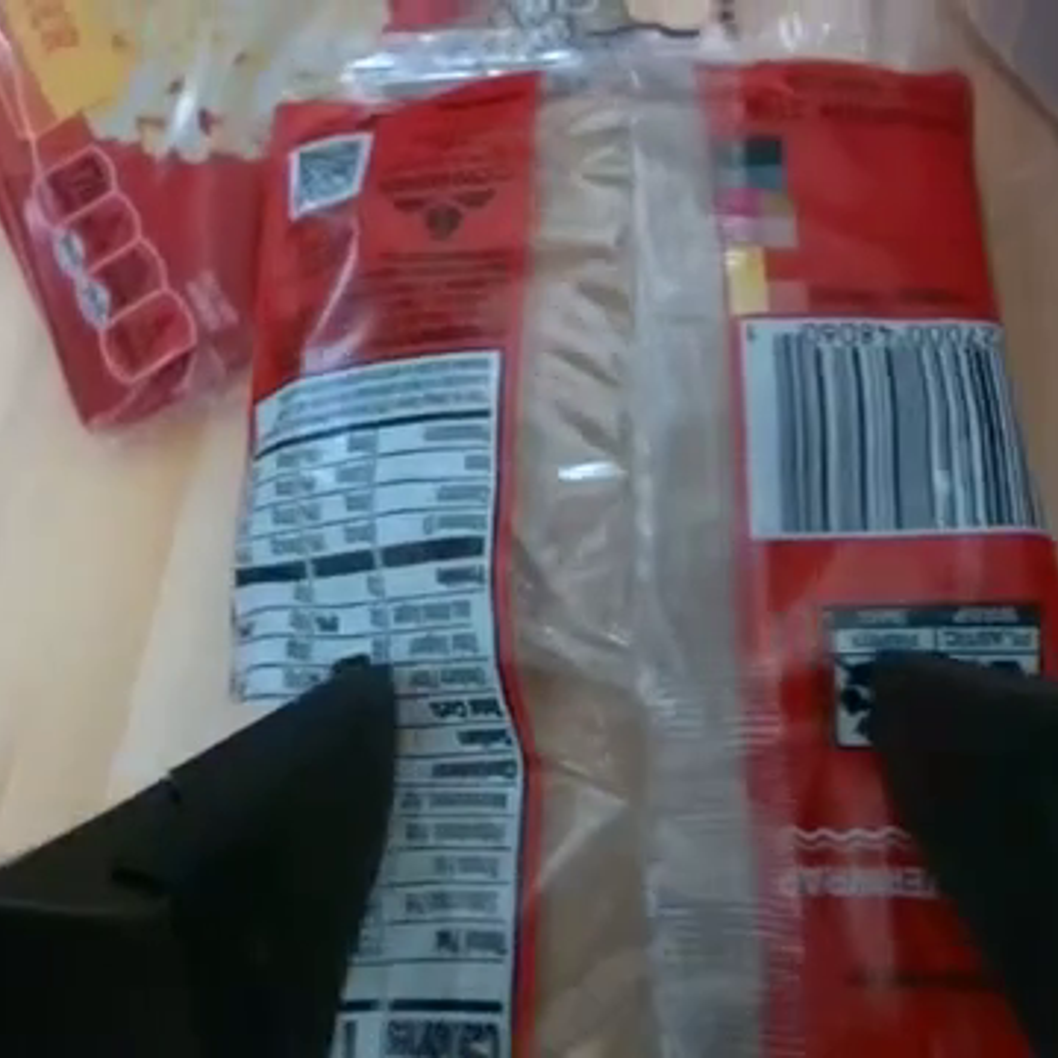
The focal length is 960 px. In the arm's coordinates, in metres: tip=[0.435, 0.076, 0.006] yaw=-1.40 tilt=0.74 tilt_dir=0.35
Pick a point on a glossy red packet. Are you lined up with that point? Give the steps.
Glossy red packet: pixel (642, 468)
Where the gripper would land, going straight down: (631, 703)
Gap right in the image ≈ 0.003 m
Gap up in the image ≈ 0.026 m
Image right, in the arm's axes = (cos(yaw), sin(yaw)) = (cos(-1.40), sin(-1.40)) = (0.170, -0.985)
Image up, in the arm's axes = (-sin(yaw), cos(yaw)) = (0.985, 0.170)
Move = gap right * image right + gap up * image up = 0.003 * (0.170, -0.985) + 0.026 * (0.985, 0.170) = (0.026, 0.001) m
Goal = tip + move = (0.435, 0.076) + (0.026, 0.001) = (0.461, 0.077) m
Length of the move = sqrt(0.026^2 + 0.001^2) = 0.026 m
Lined up (within 0.02 m)? 0.026 >= 0.02, so no
